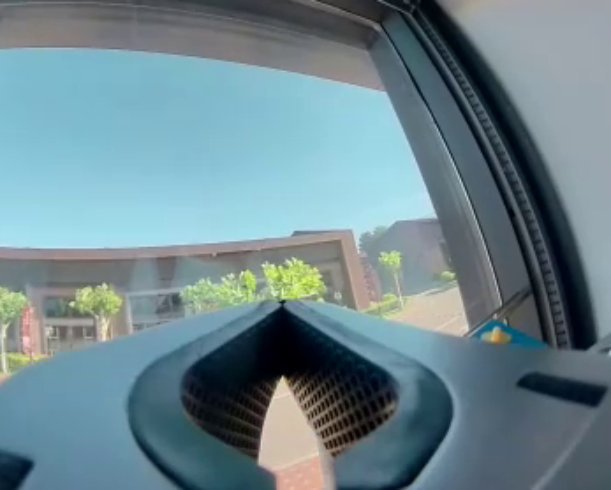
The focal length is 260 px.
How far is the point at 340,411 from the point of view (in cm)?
8.8

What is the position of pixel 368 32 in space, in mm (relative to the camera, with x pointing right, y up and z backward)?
(147, 440, -447)

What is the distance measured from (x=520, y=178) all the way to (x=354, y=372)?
454 mm

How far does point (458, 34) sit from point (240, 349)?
60.1 centimetres

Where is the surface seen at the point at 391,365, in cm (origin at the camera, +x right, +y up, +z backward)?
(2.2, -3.2, -6.9)

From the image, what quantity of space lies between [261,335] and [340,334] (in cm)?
2.8

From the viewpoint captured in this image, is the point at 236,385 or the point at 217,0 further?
the point at 217,0

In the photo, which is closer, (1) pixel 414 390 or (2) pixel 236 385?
(1) pixel 414 390

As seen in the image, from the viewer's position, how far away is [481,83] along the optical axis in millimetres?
378

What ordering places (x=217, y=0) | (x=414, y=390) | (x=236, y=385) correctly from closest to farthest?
1. (x=414, y=390)
2. (x=236, y=385)
3. (x=217, y=0)

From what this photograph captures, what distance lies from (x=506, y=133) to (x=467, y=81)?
0.111m

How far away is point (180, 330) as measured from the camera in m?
0.080

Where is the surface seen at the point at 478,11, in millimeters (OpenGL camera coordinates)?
(345, 411, -336)

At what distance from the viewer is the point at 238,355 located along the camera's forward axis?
0.084 metres

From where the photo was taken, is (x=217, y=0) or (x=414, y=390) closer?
(x=414, y=390)

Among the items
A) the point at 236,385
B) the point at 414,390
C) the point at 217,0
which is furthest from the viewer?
the point at 217,0

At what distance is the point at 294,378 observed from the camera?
0.109 meters

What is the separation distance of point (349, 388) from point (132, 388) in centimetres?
6.0

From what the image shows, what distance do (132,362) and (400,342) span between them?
7.3 centimetres

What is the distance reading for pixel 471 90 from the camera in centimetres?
37.4

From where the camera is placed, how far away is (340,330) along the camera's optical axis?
0.086 meters

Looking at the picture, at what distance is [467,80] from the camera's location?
0.375m

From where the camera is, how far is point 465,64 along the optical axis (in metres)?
0.383
